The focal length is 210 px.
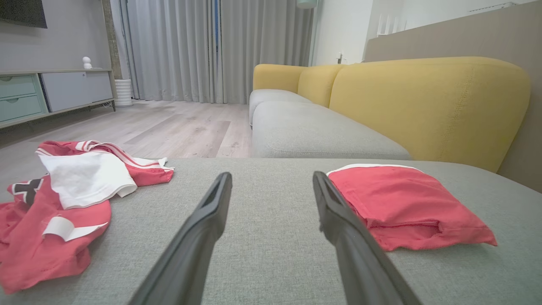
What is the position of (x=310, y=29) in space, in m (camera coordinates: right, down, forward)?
(0.647, -2.207, 3.399)

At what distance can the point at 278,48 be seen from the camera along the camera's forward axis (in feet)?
11.347

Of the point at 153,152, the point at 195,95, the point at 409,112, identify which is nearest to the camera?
the point at 409,112

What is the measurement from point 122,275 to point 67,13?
3314 millimetres

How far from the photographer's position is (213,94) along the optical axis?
3627 mm

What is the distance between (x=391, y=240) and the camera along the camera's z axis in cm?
24.4

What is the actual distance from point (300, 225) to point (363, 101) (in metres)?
1.118

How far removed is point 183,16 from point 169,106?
1.482 m

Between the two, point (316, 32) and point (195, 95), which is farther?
point (195, 95)

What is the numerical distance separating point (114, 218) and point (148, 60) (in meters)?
3.969

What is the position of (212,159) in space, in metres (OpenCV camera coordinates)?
(-0.133, -0.005, 0.472)

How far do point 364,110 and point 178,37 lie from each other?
3.362 meters

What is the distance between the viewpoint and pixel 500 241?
10.47 inches

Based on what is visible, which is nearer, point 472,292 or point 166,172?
point 472,292

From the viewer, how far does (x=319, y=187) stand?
3.69 inches

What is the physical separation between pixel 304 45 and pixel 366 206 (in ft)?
12.554

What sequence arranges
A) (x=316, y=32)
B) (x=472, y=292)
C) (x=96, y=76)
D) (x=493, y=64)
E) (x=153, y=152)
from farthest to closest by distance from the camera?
(x=316, y=32)
(x=96, y=76)
(x=153, y=152)
(x=493, y=64)
(x=472, y=292)

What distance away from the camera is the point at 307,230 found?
0.263 metres

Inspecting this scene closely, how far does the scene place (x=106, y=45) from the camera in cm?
264.5

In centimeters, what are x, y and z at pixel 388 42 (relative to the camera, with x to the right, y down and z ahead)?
(84.7, -86.6, 146.7)

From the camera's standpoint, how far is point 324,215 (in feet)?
0.276

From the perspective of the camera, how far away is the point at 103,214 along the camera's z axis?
0.261m

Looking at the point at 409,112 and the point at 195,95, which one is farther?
the point at 195,95
